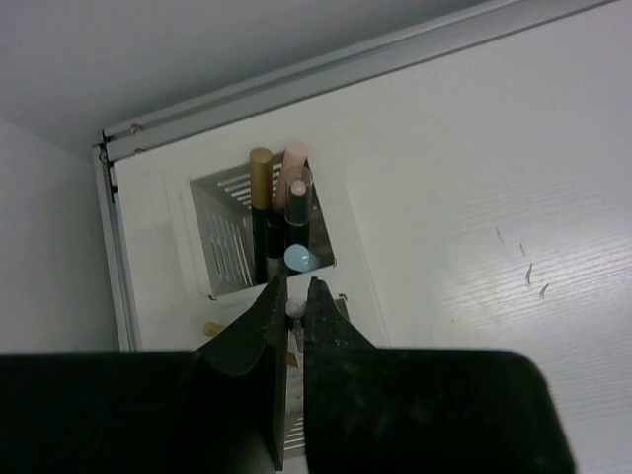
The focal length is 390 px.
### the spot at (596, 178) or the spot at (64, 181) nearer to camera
The spot at (596, 178).

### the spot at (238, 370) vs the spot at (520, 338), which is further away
The spot at (520, 338).

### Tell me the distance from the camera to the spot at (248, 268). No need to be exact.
31 cm.

